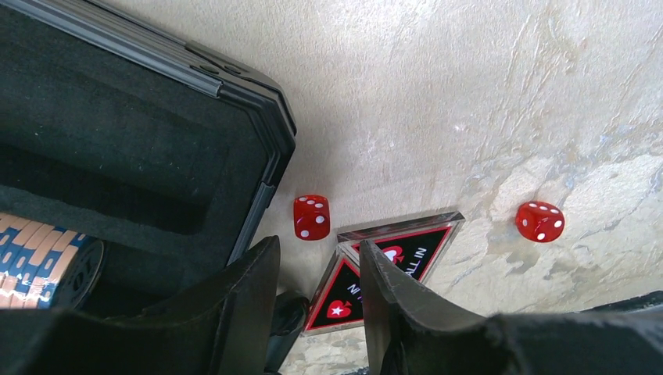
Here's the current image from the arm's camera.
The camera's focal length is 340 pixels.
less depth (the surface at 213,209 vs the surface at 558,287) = the surface at 213,209
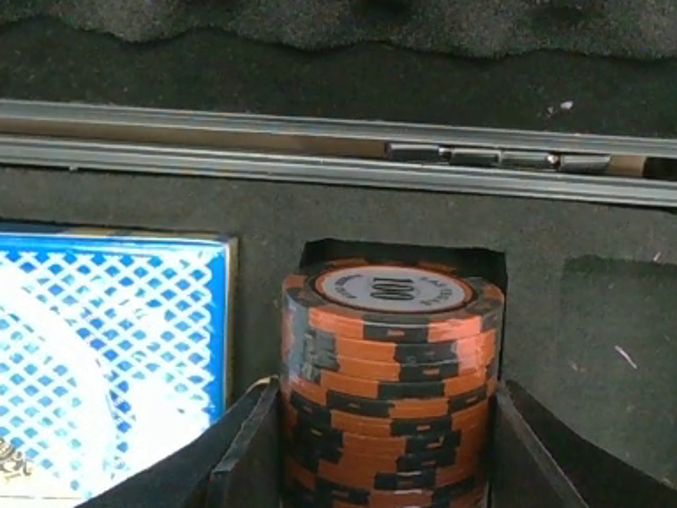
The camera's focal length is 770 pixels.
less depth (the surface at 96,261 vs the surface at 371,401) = the surface at 371,401
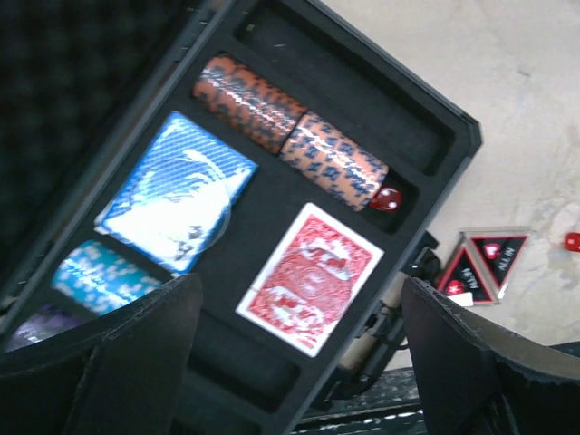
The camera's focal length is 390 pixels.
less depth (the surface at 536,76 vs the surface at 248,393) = the surface at 248,393
